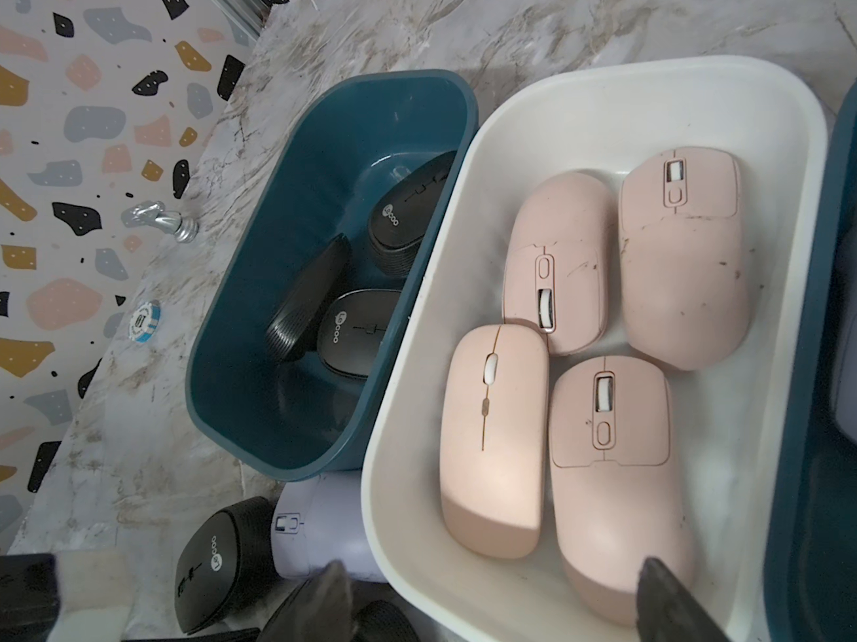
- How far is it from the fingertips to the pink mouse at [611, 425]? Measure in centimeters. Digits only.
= 11.2
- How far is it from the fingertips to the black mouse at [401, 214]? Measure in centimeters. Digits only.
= 24.5
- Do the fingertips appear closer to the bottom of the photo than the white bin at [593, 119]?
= yes
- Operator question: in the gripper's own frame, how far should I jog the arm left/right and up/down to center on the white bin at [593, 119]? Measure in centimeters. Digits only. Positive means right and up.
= [5.2, 7.9]
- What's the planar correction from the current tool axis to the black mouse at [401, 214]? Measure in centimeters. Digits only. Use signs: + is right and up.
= [-6.4, 2.3]
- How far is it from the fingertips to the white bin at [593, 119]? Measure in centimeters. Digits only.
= 22.3
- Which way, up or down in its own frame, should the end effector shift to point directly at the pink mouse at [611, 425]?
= down
